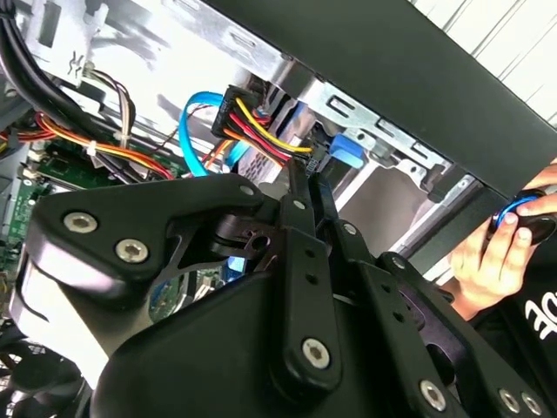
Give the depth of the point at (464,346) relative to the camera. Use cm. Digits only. 9.0
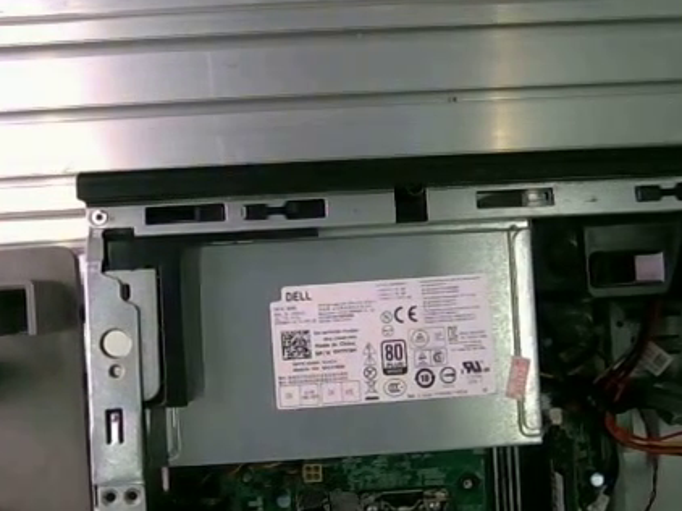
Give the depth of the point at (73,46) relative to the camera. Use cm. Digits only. 37.5
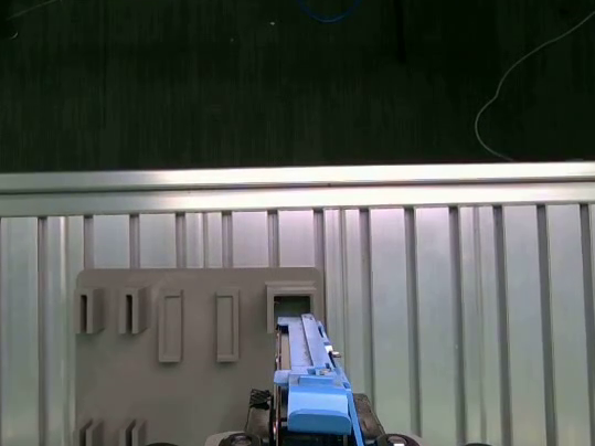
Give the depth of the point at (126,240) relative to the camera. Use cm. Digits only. 36.9
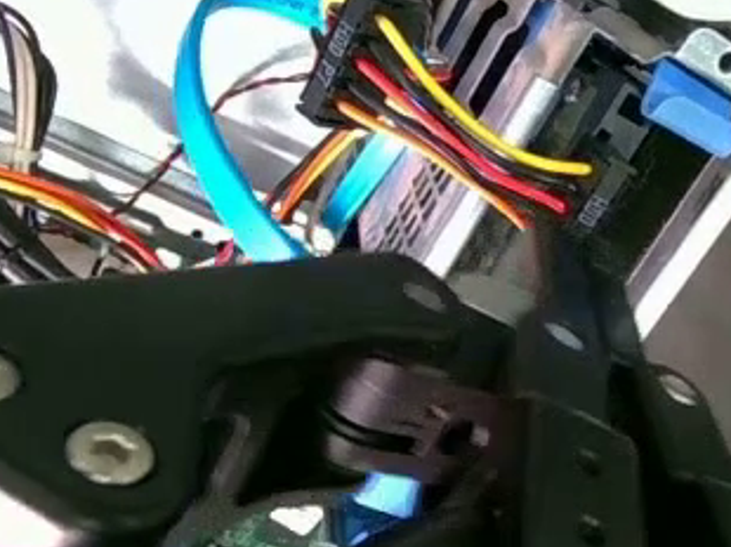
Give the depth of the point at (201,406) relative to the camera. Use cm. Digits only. 8.2
